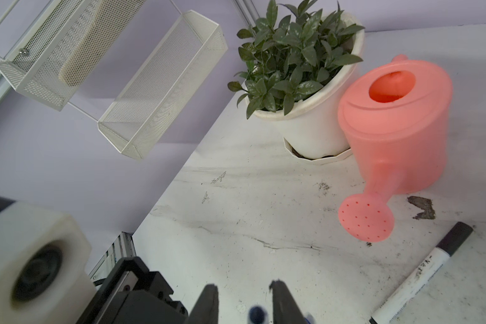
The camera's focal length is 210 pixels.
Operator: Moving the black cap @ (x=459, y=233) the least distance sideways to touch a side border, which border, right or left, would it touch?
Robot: right
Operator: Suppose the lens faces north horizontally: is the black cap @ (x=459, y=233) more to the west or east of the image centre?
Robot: east
